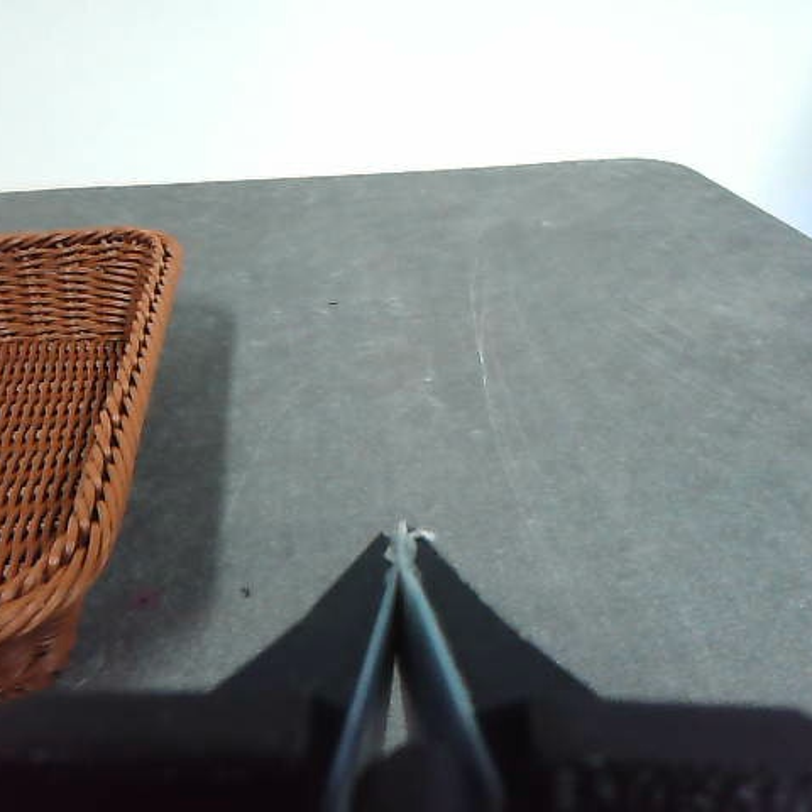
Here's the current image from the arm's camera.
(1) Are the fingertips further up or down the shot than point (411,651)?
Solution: Up.
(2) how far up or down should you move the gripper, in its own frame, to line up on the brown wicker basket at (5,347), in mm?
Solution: Down: 50 mm.
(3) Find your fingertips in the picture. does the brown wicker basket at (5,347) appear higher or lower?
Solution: Higher.
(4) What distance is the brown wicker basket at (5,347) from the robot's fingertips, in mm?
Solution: 361 mm.
